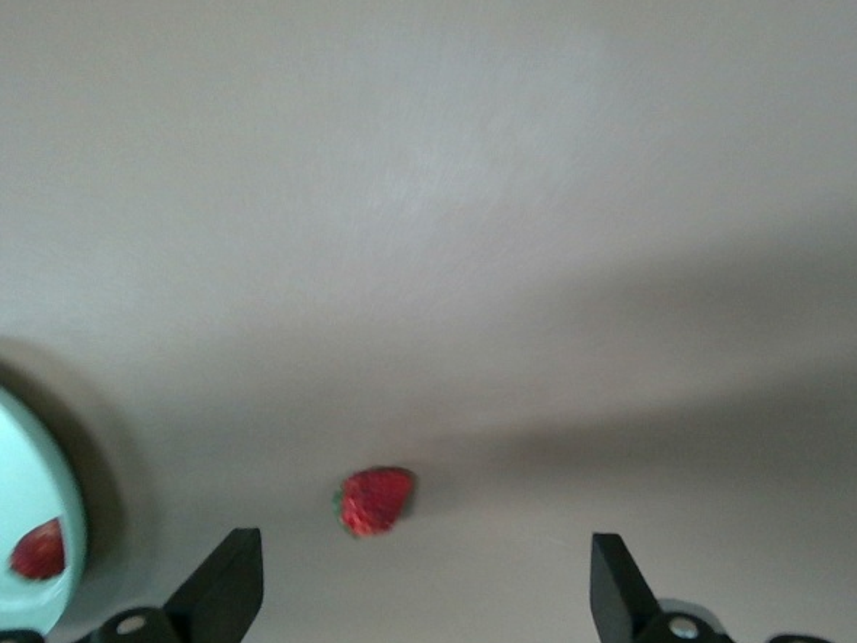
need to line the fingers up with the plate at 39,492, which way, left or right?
left
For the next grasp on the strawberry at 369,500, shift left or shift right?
left
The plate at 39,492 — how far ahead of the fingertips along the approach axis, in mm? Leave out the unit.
172
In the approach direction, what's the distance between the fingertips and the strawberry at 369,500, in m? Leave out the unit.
0.108
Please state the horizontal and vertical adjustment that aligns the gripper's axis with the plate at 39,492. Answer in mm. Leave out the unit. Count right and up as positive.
[-249, -54]
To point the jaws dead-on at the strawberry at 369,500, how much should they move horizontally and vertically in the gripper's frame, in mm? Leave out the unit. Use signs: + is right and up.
[-36, -32]
